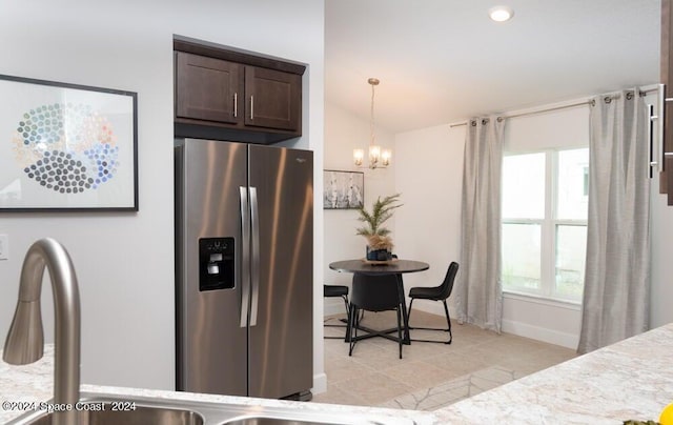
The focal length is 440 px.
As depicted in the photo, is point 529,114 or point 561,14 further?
point 529,114

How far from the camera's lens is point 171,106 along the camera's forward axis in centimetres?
260

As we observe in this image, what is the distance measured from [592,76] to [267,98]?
2762 millimetres

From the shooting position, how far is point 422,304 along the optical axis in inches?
232

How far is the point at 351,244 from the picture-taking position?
5887 mm

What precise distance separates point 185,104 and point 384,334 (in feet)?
10.2

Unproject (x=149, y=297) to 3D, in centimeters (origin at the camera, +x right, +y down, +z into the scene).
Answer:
(-107, 49, 253)

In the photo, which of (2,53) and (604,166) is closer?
(2,53)

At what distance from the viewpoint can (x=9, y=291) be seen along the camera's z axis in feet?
7.16

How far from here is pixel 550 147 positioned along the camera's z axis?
4.48 meters

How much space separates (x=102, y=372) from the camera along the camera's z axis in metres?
2.39

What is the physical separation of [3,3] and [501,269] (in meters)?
4.61

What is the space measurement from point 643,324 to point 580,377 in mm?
3151

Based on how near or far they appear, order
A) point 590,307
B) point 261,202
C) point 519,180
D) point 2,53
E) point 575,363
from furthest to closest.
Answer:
point 519,180, point 590,307, point 261,202, point 2,53, point 575,363

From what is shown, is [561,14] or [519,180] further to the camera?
[519,180]

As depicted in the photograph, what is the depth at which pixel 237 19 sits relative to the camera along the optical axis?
2838mm

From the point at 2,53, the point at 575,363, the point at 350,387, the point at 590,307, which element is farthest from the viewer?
the point at 590,307

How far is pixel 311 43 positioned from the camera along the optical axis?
3.17 meters

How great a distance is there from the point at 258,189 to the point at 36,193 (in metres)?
1.15

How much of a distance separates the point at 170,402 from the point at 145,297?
1.67 metres

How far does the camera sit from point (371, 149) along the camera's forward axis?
16.0 ft

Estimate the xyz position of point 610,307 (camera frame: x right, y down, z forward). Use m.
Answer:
(2.41, 0.84, 3.87)

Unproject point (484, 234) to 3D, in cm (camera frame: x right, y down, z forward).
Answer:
(165, 24, 491)
